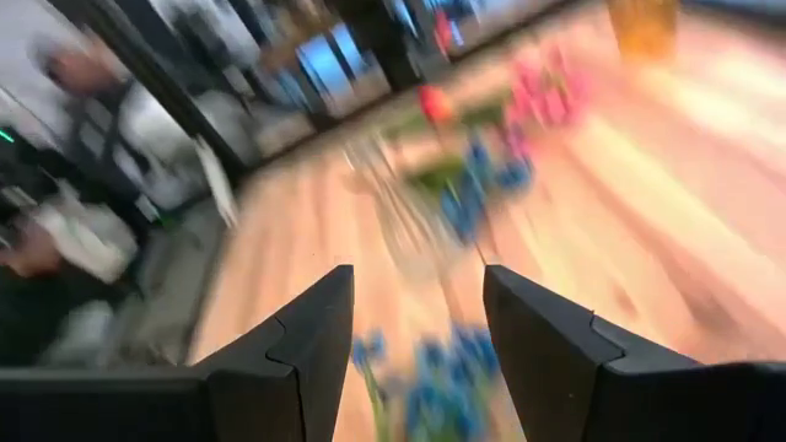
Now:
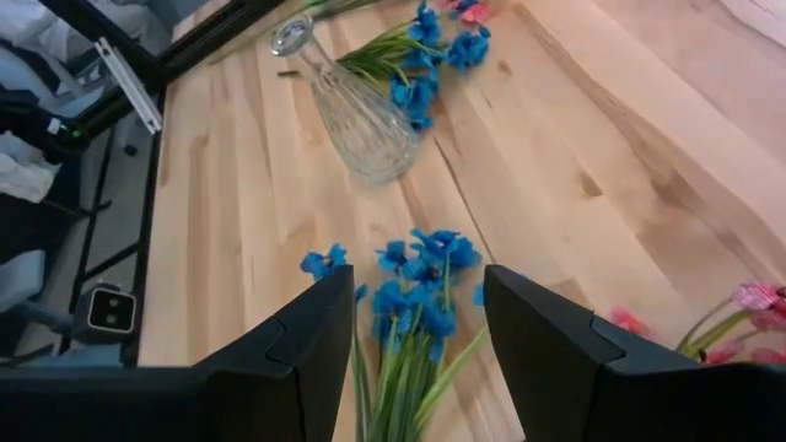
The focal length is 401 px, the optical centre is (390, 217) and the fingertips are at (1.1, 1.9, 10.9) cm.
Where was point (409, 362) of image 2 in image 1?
out of view
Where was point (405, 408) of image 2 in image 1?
out of view
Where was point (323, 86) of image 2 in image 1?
[384, 194]
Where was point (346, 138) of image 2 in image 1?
[398, 238]
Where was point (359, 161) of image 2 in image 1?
[407, 260]
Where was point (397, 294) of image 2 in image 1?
[430, 385]
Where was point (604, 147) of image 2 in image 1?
[642, 272]
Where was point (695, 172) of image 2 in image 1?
[733, 298]
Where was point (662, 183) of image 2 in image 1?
[701, 310]
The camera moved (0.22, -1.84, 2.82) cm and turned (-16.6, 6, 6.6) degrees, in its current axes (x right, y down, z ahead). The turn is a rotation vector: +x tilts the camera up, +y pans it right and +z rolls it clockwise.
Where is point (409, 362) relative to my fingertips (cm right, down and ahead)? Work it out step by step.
In image 1: out of view, so can't triangulate
Depth by eye ≈ 25.2 cm
Right of the camera = (x − centre x) × depth ÷ focal length = (409 − 390) × 25.2 ÷ 401 = 1.2 cm
Down from the camera = (y − centre y) × depth ÷ focal length = (362 − 217) × 25.2 ÷ 401 = 9.1 cm
From the fingertips = (right, down, depth) − fingertips = (1.2, 9.1, 25.2) − (1.1, 1.9, 10.9) = (0.1, 7.2, 14.3) cm
Would closing now pinch that exact spot? no
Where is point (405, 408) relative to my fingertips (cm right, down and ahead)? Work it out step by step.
In image 1: out of view, so can't triangulate
Depth by eye ≈ 24.5 cm
Right of the camera = (x − centre x) × depth ÷ focal length = (405 − 390) × 24.5 ÷ 401 = 0.9 cm
Down from the camera = (y − centre y) × depth ÷ focal length = (408 − 217) × 24.5 ÷ 401 = 11.7 cm
From the fingertips = (right, down, depth) − fingertips = (0.9, 11.7, 24.5) − (1.1, 1.9, 10.9) = (-0.2, 9.8, 13.6) cm
Would closing now pinch that exact spot? no
